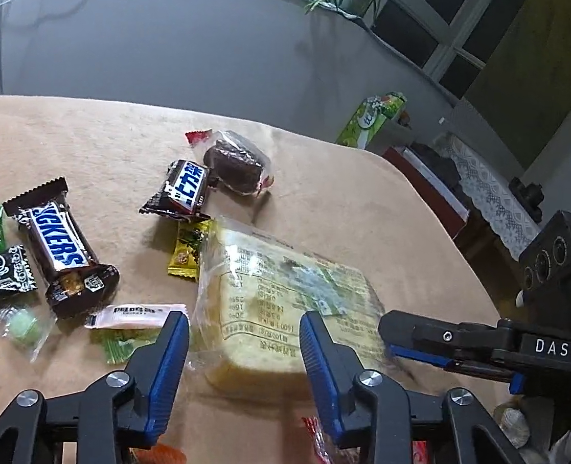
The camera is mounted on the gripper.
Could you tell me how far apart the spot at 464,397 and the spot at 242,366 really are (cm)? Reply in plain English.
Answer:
It's about 9 cm.
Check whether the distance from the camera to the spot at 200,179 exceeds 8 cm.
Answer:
yep
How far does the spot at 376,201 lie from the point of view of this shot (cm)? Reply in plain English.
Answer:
Maybe 37 cm.
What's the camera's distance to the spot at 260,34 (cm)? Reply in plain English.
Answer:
Maybe 62 cm.
